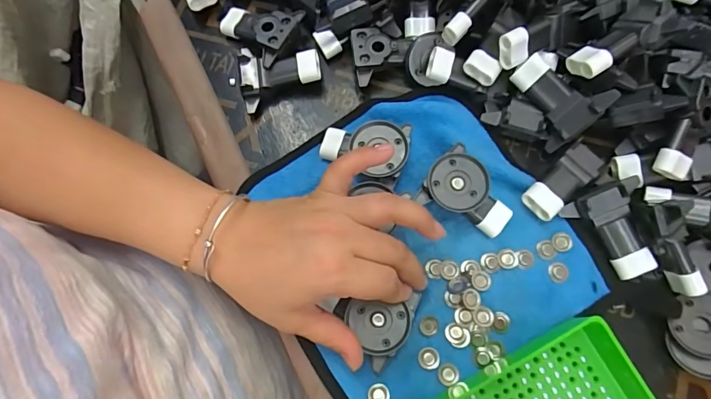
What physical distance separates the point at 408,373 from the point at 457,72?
8.79 inches

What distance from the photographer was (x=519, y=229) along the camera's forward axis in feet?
1.038

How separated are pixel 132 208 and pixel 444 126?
0.734 feet

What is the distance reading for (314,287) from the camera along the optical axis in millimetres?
235

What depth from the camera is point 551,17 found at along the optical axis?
307 mm

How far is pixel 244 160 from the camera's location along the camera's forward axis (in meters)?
0.343

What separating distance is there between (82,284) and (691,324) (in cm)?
39.0

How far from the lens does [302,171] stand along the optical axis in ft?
1.103

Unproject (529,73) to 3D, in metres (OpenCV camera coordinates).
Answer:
(0.126, -0.091, 0.311)

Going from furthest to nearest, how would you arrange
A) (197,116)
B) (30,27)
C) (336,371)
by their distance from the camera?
(30,27) → (197,116) → (336,371)

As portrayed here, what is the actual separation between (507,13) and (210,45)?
244mm

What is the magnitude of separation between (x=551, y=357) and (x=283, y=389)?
0.659 feet

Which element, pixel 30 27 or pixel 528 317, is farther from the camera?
pixel 30 27

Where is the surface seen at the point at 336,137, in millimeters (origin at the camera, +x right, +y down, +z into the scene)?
(-15, -47, 330)

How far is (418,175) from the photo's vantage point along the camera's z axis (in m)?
0.335

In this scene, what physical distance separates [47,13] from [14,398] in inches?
23.62

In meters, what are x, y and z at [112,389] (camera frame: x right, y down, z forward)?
(-0.128, 0.100, 0.226)

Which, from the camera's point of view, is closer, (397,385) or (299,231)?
(299,231)

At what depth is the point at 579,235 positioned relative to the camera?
31.3 centimetres

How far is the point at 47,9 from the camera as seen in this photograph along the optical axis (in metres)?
0.589

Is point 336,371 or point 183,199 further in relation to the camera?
point 336,371

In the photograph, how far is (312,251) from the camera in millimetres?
238

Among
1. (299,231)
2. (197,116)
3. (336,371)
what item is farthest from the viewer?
(197,116)
